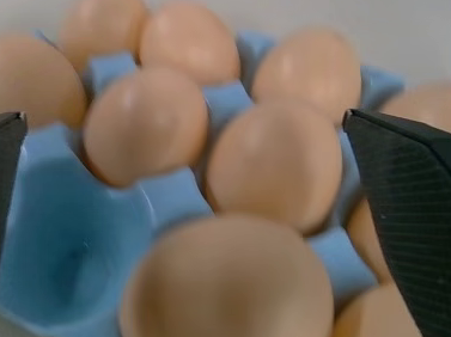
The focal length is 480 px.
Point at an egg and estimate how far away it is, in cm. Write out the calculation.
Position in the image: (227, 302)
Opposite edges: (123, 302), (333, 302)
Apparent size = 333 − 123 = 210 px
Actual size ≈ 5.1 cm
Distance from the camera = focal length × actual size ÷ apparent size = 480 × 5.1 ÷ 210 = 11.7 cm
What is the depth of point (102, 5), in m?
0.220
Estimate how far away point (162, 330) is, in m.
0.109
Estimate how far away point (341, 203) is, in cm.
15.1
